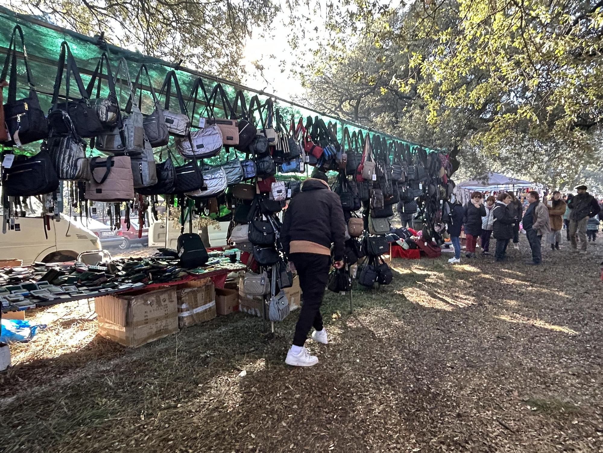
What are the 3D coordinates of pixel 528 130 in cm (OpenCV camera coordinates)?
(643, -272, 947)

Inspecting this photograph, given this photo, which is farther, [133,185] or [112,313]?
[112,313]

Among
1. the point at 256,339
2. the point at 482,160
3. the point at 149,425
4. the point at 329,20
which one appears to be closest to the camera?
the point at 149,425

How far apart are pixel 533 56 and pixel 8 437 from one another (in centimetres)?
888

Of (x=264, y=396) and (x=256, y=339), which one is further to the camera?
(x=256, y=339)

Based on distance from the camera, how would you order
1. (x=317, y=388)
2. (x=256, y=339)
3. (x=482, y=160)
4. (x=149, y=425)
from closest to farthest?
(x=149, y=425) → (x=317, y=388) → (x=256, y=339) → (x=482, y=160)

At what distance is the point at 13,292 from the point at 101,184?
7.02 feet

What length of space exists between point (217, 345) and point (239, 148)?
92.7 inches

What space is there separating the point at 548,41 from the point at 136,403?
26.3 feet

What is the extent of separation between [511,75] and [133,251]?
14.5 meters

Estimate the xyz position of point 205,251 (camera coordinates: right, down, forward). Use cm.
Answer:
(-152, 40, 527)

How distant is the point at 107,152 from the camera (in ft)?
10.0

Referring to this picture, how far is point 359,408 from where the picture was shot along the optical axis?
8.91 ft

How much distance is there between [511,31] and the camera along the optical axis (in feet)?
23.9

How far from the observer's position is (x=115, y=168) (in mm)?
2828

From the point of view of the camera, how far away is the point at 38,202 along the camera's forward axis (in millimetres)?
5820

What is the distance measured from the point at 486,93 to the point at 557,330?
5.67 m

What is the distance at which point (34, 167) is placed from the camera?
2.52 meters

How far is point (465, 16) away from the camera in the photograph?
611 cm

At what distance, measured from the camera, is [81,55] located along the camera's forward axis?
3203 millimetres

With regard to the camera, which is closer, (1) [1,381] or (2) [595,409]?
(2) [595,409]

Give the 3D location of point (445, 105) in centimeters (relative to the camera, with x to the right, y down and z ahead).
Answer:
(431, -361, 997)

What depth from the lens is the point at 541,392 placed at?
9.44ft
